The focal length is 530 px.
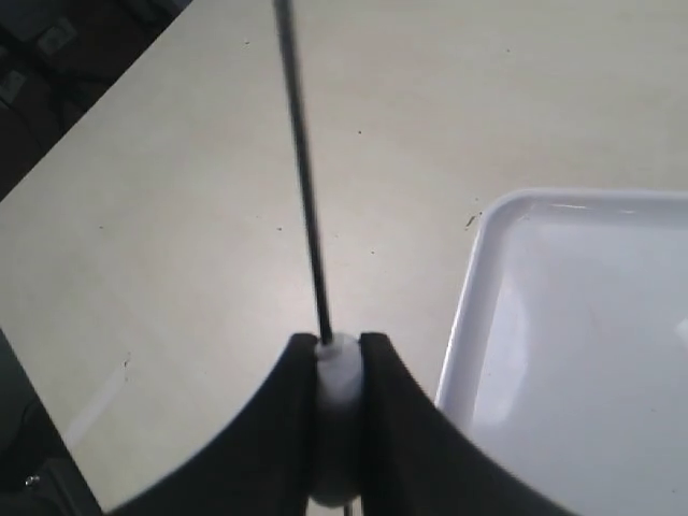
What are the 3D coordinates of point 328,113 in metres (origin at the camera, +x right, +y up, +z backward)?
(-0.011, 0.094, -0.415)

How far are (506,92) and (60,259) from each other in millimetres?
397

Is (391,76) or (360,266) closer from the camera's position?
(360,266)

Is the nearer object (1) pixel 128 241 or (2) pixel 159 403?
(2) pixel 159 403

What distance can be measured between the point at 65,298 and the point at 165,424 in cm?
17.3

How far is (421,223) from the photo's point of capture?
0.329m

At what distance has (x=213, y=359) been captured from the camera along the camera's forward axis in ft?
1.140

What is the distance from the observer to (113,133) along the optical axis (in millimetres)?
545

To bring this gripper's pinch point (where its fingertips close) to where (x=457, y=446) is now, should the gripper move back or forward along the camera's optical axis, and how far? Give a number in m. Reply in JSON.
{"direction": "back", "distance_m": 0.044}

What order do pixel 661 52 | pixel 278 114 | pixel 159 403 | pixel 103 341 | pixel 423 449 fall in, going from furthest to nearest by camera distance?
1. pixel 278 114
2. pixel 103 341
3. pixel 159 403
4. pixel 661 52
5. pixel 423 449

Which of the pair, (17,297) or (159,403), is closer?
(159,403)

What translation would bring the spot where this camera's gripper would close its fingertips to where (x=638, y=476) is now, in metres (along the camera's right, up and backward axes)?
(0.124, -0.070, -0.104)

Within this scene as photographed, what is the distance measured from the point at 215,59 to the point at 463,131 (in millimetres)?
291

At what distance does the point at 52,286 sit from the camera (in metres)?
0.462

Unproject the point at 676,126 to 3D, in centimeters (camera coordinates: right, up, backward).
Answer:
(18.0, 5.8, -28.8)

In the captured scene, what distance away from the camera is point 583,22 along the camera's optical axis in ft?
1.147

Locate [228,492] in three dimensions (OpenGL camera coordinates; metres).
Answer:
(-0.013, -0.030, -0.062)

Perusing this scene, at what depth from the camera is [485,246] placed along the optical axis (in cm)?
30.2

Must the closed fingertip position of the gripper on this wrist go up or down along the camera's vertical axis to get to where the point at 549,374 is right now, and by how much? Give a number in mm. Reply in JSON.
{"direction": "down", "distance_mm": 36}

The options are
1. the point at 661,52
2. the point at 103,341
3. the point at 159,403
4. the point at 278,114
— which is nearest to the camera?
the point at 661,52

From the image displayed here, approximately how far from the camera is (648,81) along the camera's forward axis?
309 mm

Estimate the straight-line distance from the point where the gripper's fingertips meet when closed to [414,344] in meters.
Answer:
0.180

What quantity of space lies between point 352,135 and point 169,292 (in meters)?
0.179

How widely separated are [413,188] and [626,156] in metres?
0.121

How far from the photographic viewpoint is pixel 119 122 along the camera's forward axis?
0.549m

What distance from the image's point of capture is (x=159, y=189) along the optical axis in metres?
0.462

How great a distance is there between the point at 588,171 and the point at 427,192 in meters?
0.093
